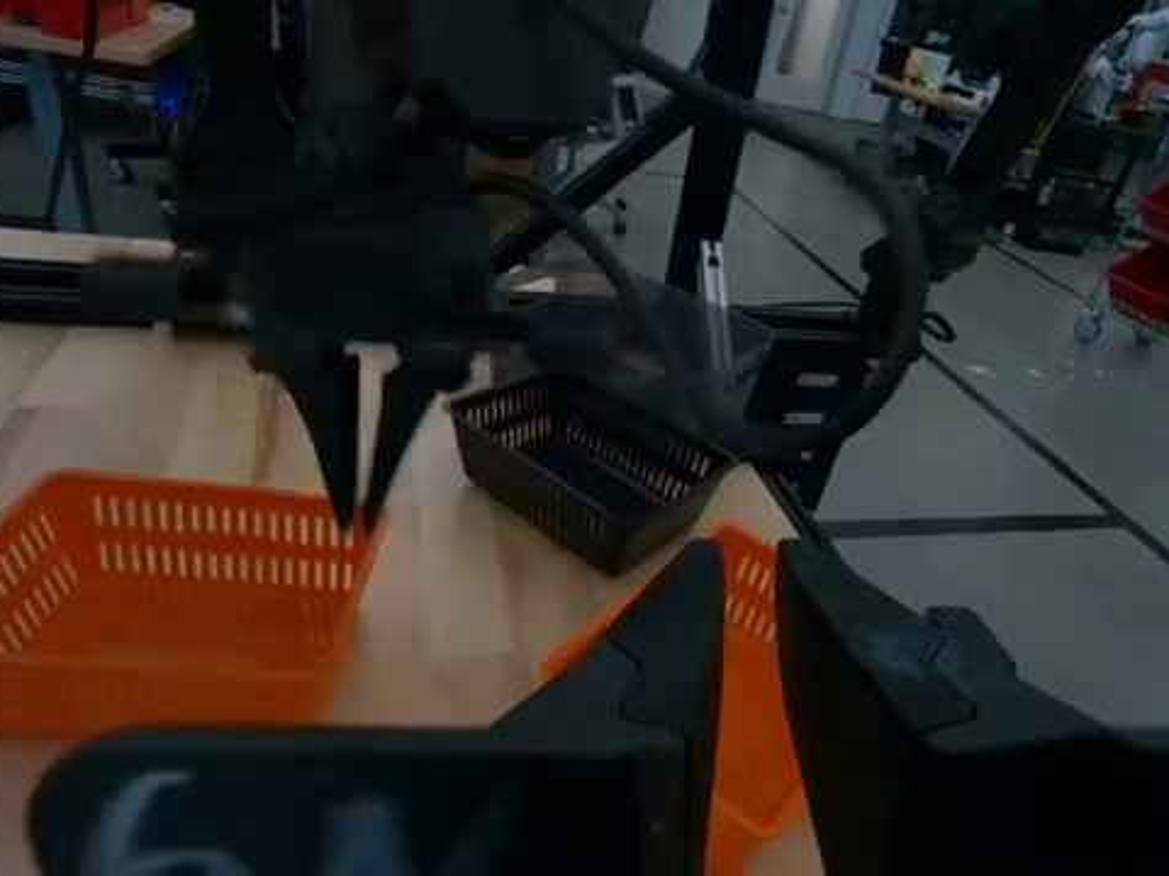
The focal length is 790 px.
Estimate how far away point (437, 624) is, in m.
0.411
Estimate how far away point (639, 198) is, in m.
4.402
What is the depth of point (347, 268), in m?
0.242
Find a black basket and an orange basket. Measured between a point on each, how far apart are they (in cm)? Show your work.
Black basket: pixel (578, 461), depth ≈ 56.4 cm
Orange basket: pixel (144, 604), depth ≈ 38.1 cm
Difference across the image ≈ 19.8 cm
Depth difference = 56.4 - 38.1 = 18.3 cm
Distance = sqrt(difference across the image^2 + depth difference^2) = sqrt(19.8^2 + 18.3^2) = 27.0 cm
